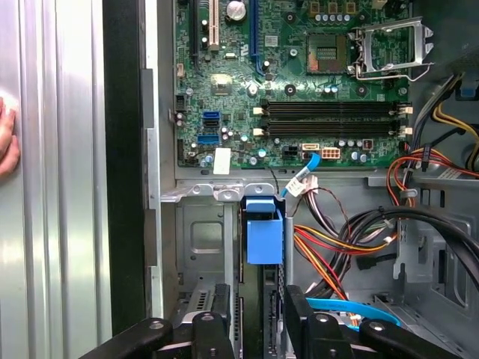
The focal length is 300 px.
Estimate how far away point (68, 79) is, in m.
0.33
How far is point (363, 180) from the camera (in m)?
0.32
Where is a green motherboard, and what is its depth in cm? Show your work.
Position in the image: (232, 74)
Endpoints: (176, 84), (407, 84)
Size in the image = 407 − 176 = 231 px
True size ≈ 24.1 cm
Depth = focal length × true size / size in the image = 300 × 24.1 / 231 = 31.3 cm
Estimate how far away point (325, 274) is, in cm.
25.7
